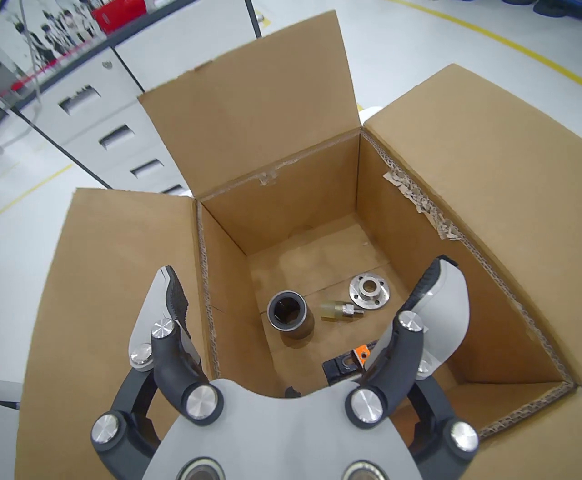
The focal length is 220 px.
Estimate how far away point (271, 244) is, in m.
0.408
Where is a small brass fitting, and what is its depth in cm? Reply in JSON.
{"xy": [338, 310], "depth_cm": 31.3}
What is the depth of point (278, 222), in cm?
37.1
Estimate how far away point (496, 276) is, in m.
0.158
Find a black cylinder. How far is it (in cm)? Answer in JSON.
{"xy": [289, 313], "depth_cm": 31.9}
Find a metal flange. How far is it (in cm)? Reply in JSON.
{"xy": [368, 289], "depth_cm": 33.1}
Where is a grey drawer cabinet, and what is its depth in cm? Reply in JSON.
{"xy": [114, 133], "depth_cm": 65.4}
